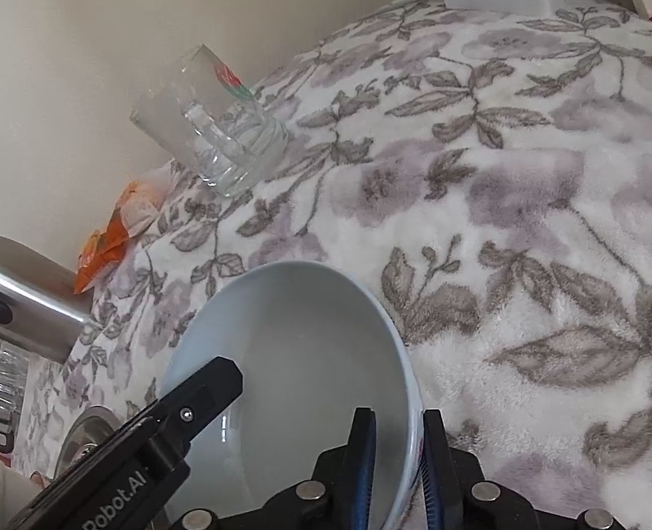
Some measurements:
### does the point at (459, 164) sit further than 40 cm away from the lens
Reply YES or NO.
NO.

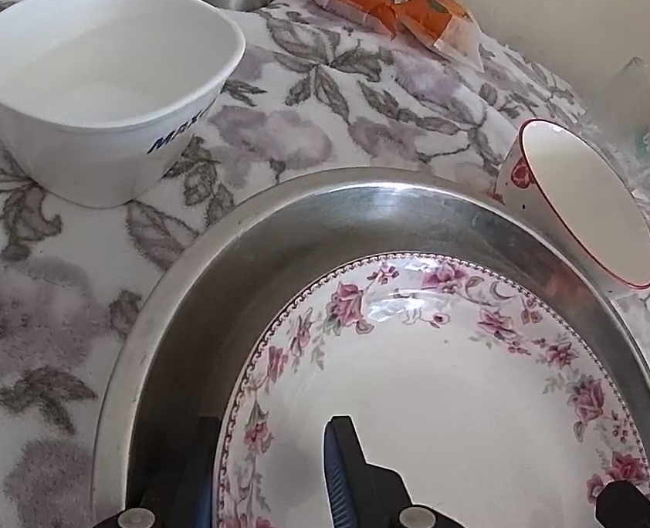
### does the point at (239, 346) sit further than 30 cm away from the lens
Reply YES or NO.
NO.

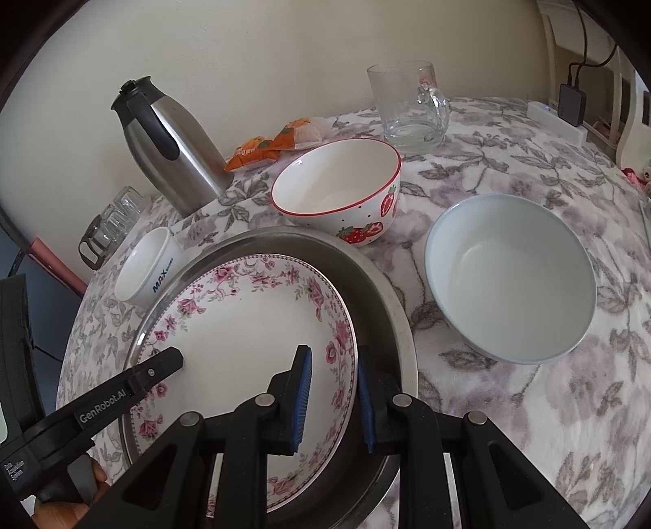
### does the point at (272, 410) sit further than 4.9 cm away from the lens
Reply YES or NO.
YES.

